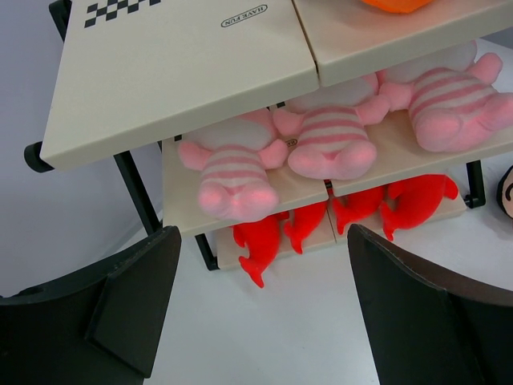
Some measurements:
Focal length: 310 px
**Question:** Scanning the picture right to left like Arabic text, which would you reach first, the pale pink plush animal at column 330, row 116 or the checkered strip?
**Answer:** the pale pink plush animal

**Question:** If a crop box centered on the pale pink plush animal were slid until it was centered on the checkered strip, would it slide left or right?
**Answer:** left

